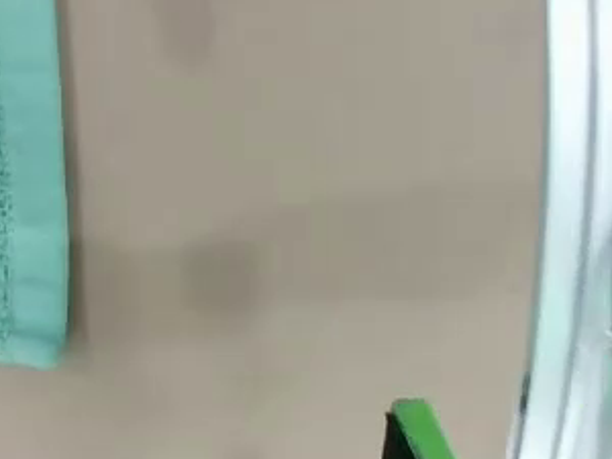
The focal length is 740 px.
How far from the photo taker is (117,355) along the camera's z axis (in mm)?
210

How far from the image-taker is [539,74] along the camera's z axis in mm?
210

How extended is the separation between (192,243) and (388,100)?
67mm

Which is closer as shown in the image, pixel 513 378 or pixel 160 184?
pixel 160 184

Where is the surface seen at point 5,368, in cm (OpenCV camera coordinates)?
(-8.8, 4.2, 20.5)

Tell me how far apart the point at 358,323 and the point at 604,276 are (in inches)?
9.58

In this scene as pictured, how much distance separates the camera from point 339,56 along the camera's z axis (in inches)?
7.73

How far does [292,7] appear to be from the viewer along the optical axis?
190 millimetres

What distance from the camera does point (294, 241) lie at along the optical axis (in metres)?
0.210

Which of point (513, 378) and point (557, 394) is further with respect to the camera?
point (557, 394)

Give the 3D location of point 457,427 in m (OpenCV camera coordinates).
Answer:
(0.053, 0.067, 0.244)

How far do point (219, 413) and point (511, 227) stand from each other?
0.348 ft

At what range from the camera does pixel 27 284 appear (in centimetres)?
19.7

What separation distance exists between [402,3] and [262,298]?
92mm

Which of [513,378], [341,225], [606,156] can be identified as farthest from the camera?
[606,156]

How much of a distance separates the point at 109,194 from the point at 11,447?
9.0cm

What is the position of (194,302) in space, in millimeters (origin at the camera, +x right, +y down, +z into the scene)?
(-32, 21, 210)

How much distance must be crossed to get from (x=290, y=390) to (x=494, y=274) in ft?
0.239

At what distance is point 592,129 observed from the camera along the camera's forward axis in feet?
1.239

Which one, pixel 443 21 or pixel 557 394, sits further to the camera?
pixel 557 394

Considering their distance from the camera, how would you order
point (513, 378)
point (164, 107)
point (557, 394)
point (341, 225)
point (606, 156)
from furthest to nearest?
point (557, 394)
point (606, 156)
point (513, 378)
point (341, 225)
point (164, 107)

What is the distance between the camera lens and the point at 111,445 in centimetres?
22.0

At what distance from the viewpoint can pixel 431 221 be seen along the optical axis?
217 millimetres
